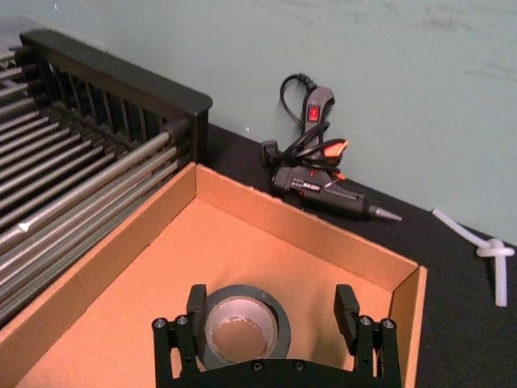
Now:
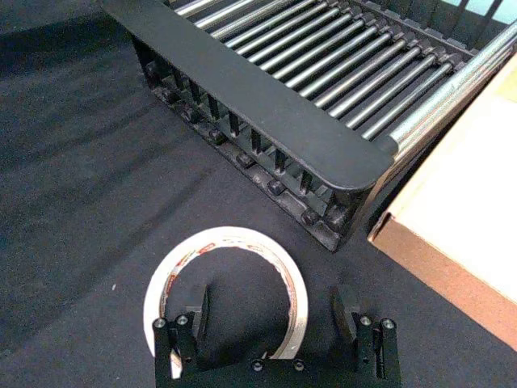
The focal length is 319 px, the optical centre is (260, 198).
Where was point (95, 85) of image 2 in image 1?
out of view
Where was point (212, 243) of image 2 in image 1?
out of view
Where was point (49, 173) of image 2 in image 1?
out of view
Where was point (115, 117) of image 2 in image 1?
out of view
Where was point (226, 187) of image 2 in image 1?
out of view
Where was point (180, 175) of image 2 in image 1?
out of view
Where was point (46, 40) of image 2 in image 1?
out of view
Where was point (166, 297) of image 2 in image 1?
out of view
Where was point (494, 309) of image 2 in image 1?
out of view
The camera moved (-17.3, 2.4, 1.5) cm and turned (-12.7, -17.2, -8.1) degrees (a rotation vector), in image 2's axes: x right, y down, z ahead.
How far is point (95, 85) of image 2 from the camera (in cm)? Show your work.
In image 1: out of view, so can't triangulate
Depth ≈ 29.9 cm
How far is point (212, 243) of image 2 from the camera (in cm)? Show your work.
In image 1: out of view, so can't triangulate
Depth ≈ 20.4 cm
